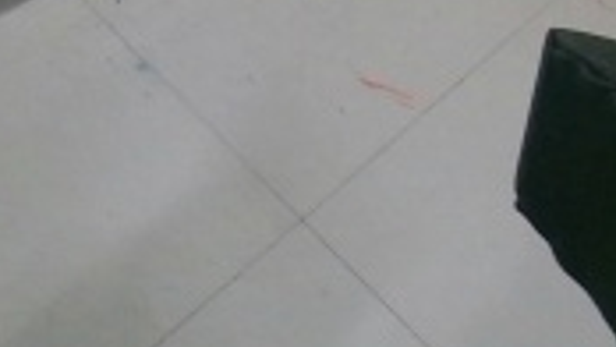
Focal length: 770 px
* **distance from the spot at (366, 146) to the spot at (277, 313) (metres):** 0.046
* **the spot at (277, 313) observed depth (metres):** 0.153
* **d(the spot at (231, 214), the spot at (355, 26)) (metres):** 0.063
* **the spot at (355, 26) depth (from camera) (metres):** 0.194
